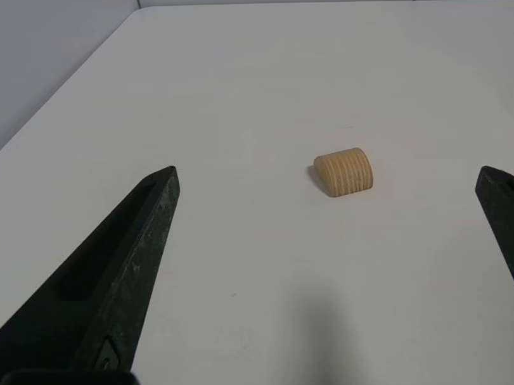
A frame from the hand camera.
For the wooden block at column 343, row 171, the width is 37 mm.
The wooden block at column 343, row 171 has a depth from the camera of 290 mm.
